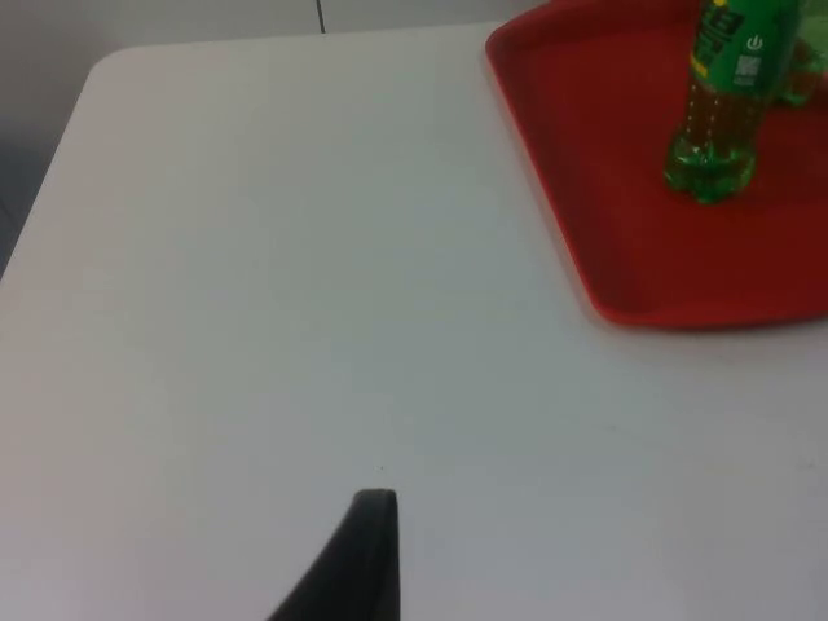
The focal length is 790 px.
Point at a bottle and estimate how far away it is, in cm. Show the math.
Position in the image: (745, 38)
Edge pixels: (689, 87), (767, 105)
Apparent span = √((767 - 689)² + (105 - 87)²) = 80 px
True span ≈ 4.8 cm
Distance from the camera = focal length · true span / apparent span = 790 · 4.8 / 80 = 47.4 cm
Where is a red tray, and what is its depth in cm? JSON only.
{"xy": [590, 71], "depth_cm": 67.0}
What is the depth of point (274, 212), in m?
0.582
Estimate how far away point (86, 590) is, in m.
0.407
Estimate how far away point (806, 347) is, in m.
0.478
